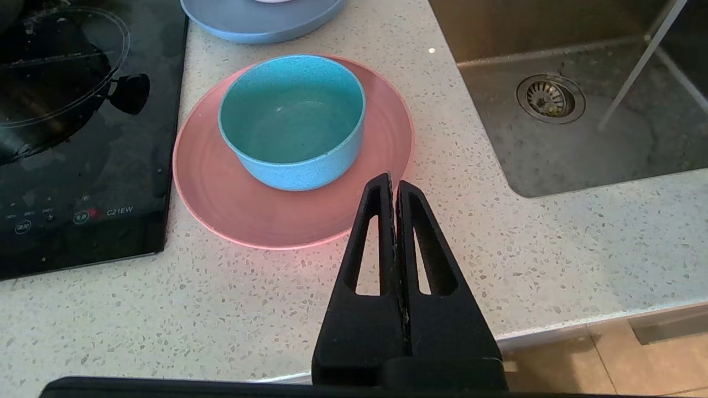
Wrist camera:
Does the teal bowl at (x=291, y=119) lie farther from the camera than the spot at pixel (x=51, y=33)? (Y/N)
N.
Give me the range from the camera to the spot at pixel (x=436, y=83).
38 centimetres.
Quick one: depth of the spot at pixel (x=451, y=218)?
30 centimetres, roughly.
